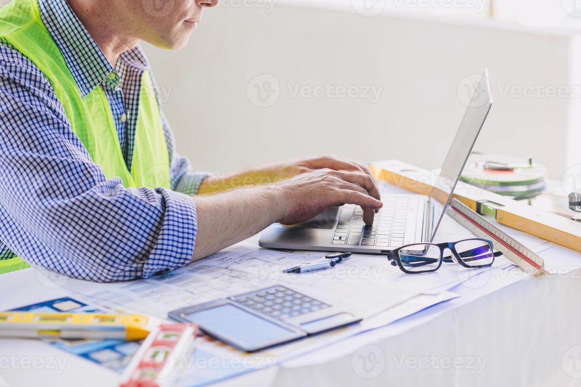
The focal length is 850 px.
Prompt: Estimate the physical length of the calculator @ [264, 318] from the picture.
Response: Approximately 192 mm.

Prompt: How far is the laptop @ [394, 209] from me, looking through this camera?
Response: Approximately 1226 mm.

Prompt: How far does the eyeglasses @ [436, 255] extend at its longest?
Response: Approximately 136 mm.

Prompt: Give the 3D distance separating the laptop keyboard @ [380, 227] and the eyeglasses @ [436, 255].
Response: Approximately 122 mm.

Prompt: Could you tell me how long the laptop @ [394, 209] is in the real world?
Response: Approximately 356 mm.

